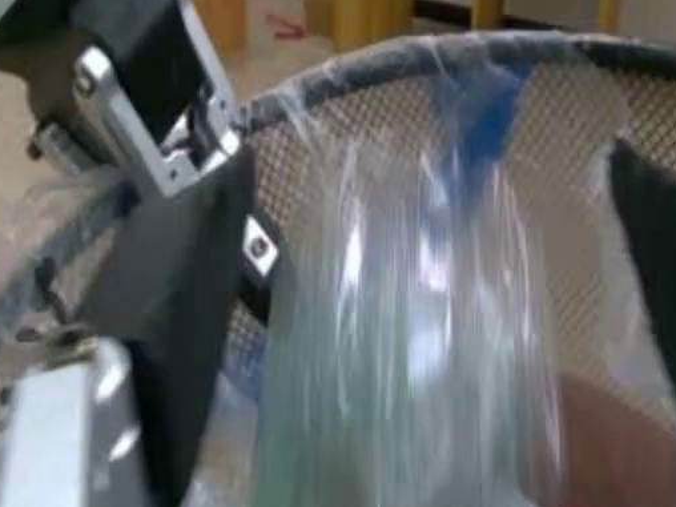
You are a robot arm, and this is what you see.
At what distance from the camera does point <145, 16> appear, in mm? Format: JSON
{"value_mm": 184}
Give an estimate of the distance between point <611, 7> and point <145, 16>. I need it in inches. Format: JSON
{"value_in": 61.5}
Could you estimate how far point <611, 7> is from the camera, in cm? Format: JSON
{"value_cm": 150.5}
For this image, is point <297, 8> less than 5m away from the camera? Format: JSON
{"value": true}
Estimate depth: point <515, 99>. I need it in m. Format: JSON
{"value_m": 0.212}
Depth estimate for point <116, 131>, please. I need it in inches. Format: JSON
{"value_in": 7.5}
